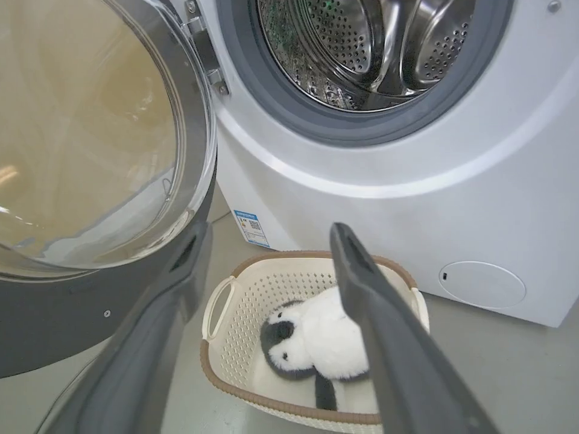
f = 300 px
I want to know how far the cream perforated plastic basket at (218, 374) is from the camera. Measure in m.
0.412
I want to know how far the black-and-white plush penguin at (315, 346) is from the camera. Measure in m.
0.444
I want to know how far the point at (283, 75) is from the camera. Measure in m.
0.454
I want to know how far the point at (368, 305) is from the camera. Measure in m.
0.082
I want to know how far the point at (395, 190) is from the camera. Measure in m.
0.442
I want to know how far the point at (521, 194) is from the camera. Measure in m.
0.351
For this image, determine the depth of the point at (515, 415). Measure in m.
0.413
